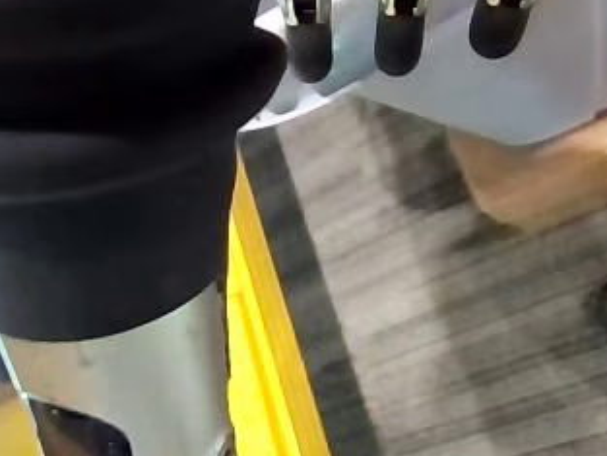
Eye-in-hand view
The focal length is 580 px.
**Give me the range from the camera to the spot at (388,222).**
Approximately 68.9 centimeters.

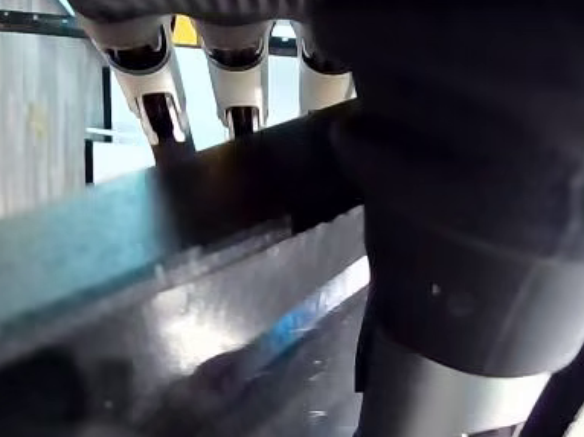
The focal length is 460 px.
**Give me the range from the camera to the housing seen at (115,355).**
Approximately 9.4 centimeters.

